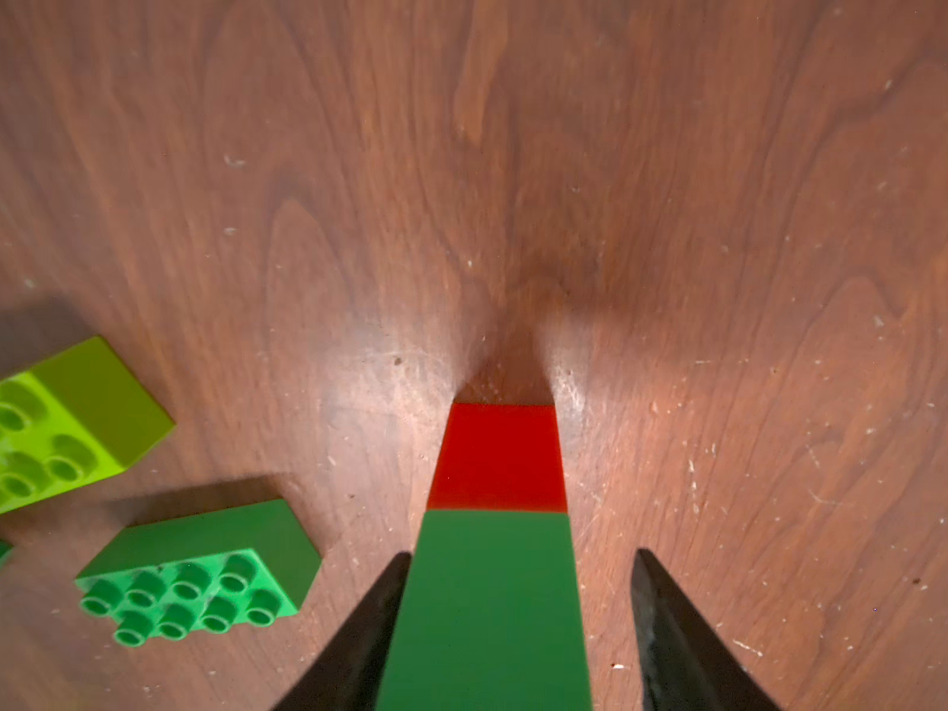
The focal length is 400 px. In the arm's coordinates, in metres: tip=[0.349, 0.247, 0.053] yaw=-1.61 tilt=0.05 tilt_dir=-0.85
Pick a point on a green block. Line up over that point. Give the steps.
Green block: at (493, 602)
Going straight down, the gripper lands at: (524, 458)
Error right in the image ≈ -0.007 m
Error up in the image ≈ 0.020 m (as if seen from straight overhead; perspective puts the point's pixel below the landing spot)
Image right, in the arm's axes = (cos(yaw), sin(yaw)) = (cos(-1.61), sin(-1.61)) = (-0.039, -0.999)
Image up, in the arm's axes = (-sin(yaw), cos(yaw)) = (0.999, -0.039)
Move = error right · image right + error up · image up = -0.007 · (-0.039, -0.999) + 0.020 · (0.999, -0.039) = (0.020, 0.006) m
New position = tip + move = (0.349, 0.247) + (0.020, 0.006) = (0.369, 0.253) m
Length of the move = √(0.020² + 0.006²) = 0.021 m
Lined up before moving (within 0.02 m)? 0.021 ≥ 0.02, so no
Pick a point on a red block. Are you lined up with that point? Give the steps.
Red block: at (499, 454)
Going straight down, the gripper lands at: (524, 458)
Error right in the image ≈ -0.007 m
Error up in the image ≈ 0.021 m
Image right, in the arm's axes = (cos(yaw), sin(yaw)) = (cos(-1.61), sin(-1.61)) = (-0.039, -0.999)
Image up, in the arm's axes = (-sin(yaw), cos(yaw)) = (0.999, -0.039)
Move = error right · image right + error up · image up = -0.007 · (-0.039, -0.999) + 0.021 · (0.999, -0.039) = (0.021, 0.006) m
New position = tip + move = (0.349, 0.247) + (0.021, 0.006) = (0.370, 0.253) m
Length of the move = √(0.021² + 0.006²) = 0.022 m
Lined up (within 0.02 m)? 0.022 ≥ 0.02, so no
